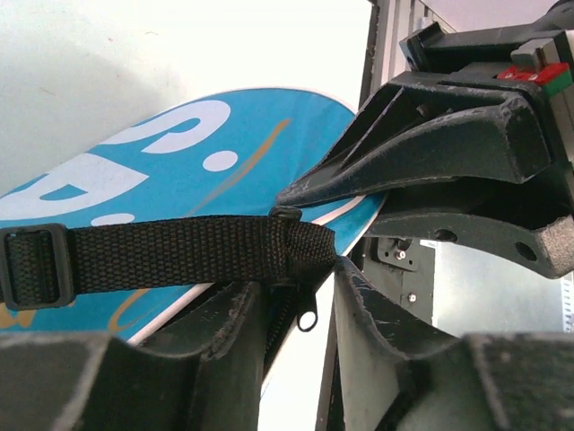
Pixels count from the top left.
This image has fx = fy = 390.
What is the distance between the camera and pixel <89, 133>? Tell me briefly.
In camera coordinates, pixel <89, 133> has a depth of 30.4 cm.
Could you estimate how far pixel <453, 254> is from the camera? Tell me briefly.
Along the camera's viewing axis, pixel <453, 254> is 50.9 cm out.
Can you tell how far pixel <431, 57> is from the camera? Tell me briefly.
Looking through the camera, pixel <431, 57> is about 16.0 cm away.
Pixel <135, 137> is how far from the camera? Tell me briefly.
In this image, the depth of pixel <135, 137> is roughly 26.9 cm.
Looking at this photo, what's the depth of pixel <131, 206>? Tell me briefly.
The distance between the lens and pixel <131, 206> is 20.6 cm.
